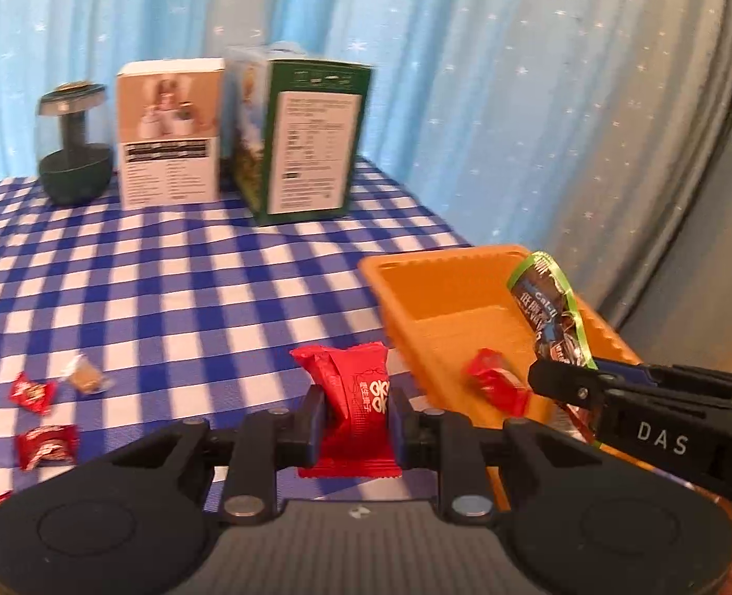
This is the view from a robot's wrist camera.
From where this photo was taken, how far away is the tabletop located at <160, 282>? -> About 0.345 meters
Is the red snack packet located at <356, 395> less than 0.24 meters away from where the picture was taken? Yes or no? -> Yes
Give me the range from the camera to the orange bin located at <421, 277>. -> About 0.361 meters
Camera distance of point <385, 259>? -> About 0.340 meters
